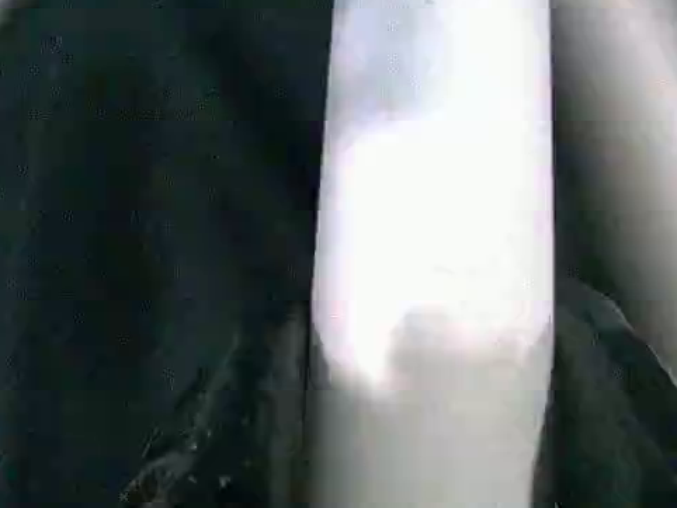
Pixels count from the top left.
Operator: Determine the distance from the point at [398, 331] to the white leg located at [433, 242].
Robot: about 15 millimeters
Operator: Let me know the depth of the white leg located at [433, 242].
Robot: about 85 millimeters
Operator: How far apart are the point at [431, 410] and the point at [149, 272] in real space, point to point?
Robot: about 116 millimeters
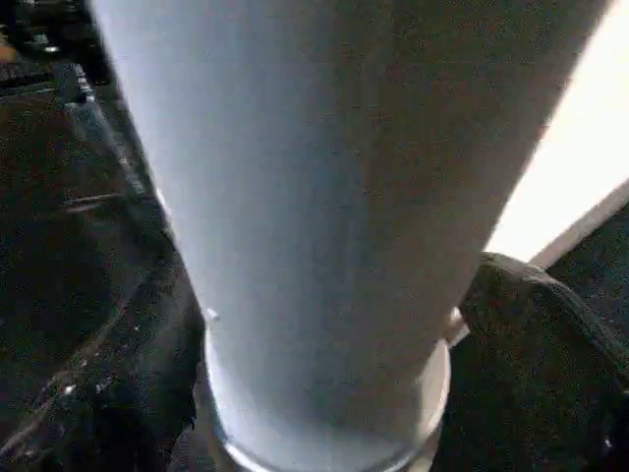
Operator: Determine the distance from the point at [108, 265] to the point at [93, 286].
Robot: about 10 millimeters
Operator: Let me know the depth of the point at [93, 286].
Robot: about 157 millimeters
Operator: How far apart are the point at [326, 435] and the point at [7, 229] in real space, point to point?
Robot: about 177 millimeters
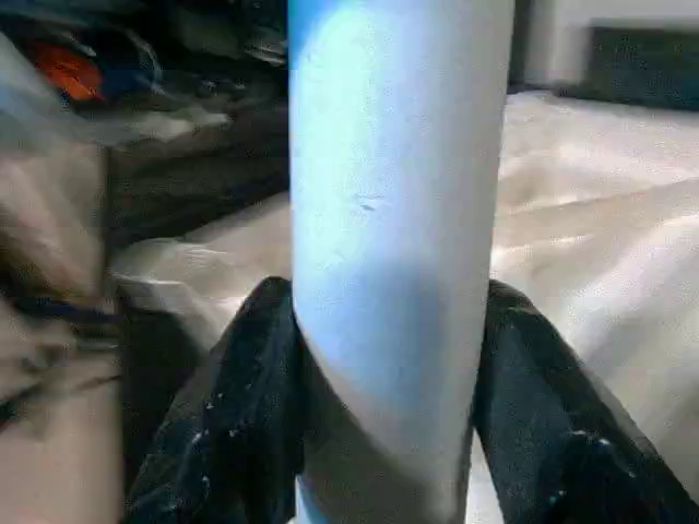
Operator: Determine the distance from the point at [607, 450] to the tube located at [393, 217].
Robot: about 45 millimeters
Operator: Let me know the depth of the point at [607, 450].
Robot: about 57 millimeters
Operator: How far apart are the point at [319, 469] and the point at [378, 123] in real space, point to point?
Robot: about 67 millimeters
